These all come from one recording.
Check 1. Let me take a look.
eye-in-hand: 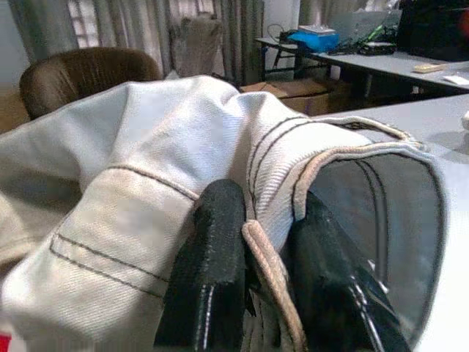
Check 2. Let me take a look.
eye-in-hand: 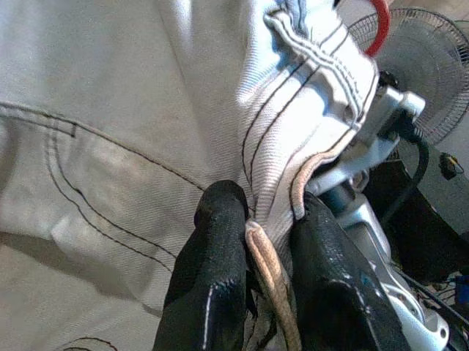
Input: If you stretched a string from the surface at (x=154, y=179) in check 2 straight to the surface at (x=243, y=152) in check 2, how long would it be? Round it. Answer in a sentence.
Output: distance from the surface at (x=154, y=179) in check 2 to the surface at (x=243, y=152) in check 2 is roughly 4 cm
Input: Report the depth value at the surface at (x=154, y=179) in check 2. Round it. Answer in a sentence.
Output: The depth of the surface at (x=154, y=179) in check 2 is 11 cm.
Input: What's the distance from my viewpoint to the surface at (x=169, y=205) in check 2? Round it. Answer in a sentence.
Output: Seen from the camera, the surface at (x=169, y=205) in check 2 lies at a depth of 11 cm.
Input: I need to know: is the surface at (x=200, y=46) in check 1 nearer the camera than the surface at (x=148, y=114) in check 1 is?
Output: No.
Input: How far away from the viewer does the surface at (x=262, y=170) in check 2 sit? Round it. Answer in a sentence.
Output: The range from the camera to the surface at (x=262, y=170) in check 2 is 8 cm.
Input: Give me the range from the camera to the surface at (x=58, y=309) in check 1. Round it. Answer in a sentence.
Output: The range from the camera to the surface at (x=58, y=309) in check 1 is 8 cm.
